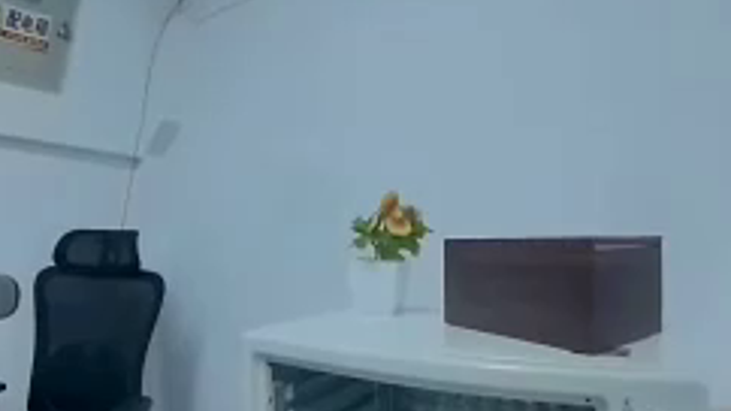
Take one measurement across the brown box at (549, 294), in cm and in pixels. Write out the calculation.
Actual span ≈ 22.0 cm
Opposite edges: (445, 294), (660, 294)
Apparent span = 660 - 445 = 215 px
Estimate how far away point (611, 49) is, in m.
1.079
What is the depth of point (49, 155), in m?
1.457
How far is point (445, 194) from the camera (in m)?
1.244
